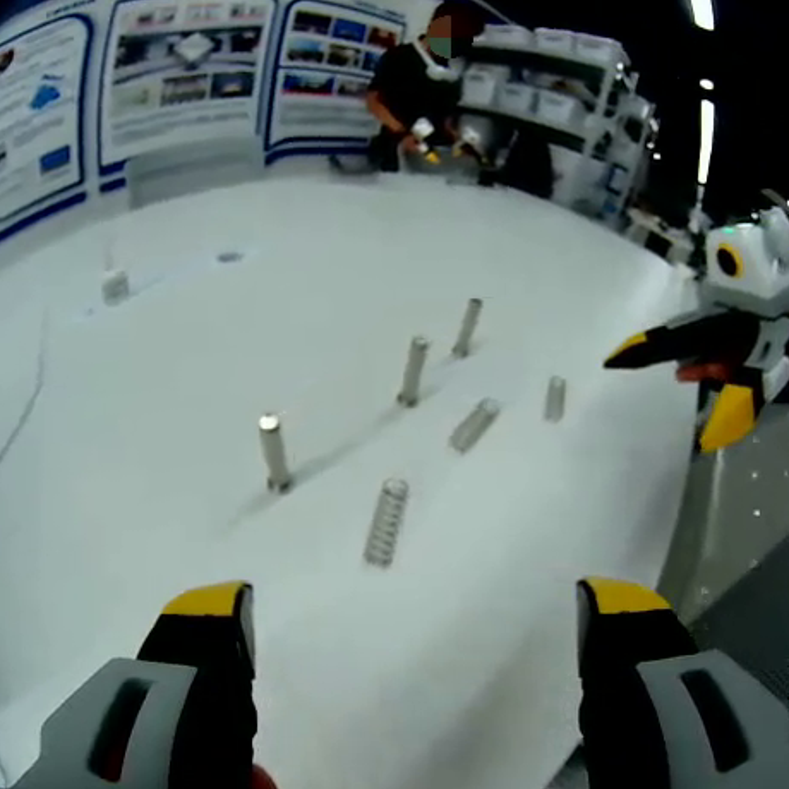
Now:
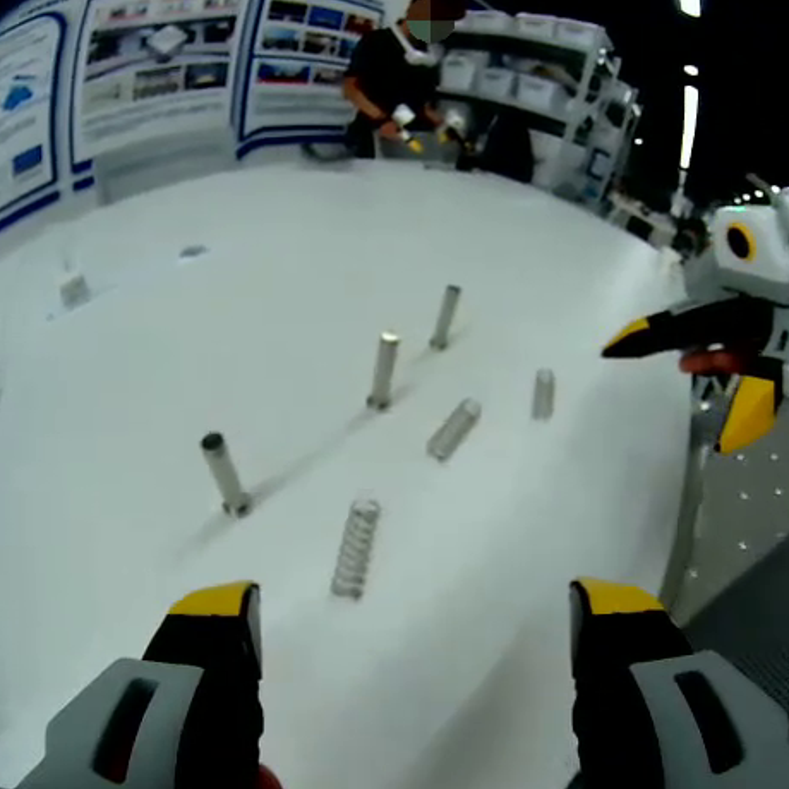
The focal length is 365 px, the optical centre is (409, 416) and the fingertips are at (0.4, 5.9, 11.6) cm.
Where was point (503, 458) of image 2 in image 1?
[517, 453]
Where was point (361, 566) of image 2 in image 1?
[391, 538]
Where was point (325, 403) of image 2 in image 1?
[356, 399]
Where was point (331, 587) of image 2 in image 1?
[364, 555]
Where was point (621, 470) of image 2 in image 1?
[625, 469]
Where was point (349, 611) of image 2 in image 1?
[378, 578]
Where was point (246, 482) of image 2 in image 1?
[290, 461]
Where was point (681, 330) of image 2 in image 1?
[677, 343]
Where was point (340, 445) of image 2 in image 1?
[373, 434]
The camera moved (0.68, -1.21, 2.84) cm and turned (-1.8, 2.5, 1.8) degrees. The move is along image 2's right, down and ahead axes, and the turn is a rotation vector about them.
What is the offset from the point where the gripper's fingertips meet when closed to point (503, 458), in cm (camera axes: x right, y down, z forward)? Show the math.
Same point in image 1: (517, 453)
Lens distortion: small
With the camera's turn undone = (517, 453) rotated by (1.8, -2.5, -1.8) degrees = (501, 438)
Shift in y = 438 - 458 = -20 px
Pixels from centre = 438 - 416 = 22 px
Depth = (focal length × move down - pixels from centre × move ahead) / shift = (365 × (-1.21) - 22 × 2.84) / (-20) = (-441.65 - 62.48) / (-20) = -504.13 / (-20) = 25.2 cm
Right of the camera ≈ 6.7 cm
Down from the camera ≈ 3.0 cm
Offset = (right, down, depth) - fingertips = (6.7, 3.0, 25.2) - (0.4, 5.9, 11.6) = (6.3, -2.9, 13.6) cm
Would closing now pinch that exact spot? no
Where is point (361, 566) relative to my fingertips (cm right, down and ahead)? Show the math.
Same point in image 1: (391, 538)
Lens distortion: too large to triangulate
Estimated depth ≈ 17.3 cm
Right of the camera ≈ -2.4 cm
Down from the camera ≈ 7.6 cm
Offset = (right, down, depth) - fingertips = (-2.4, 7.6, 17.3) - (0.4, 5.9, 11.6) = (-2.8, 1.7, 5.7) cm
Would closing now pinch that exact spot? no
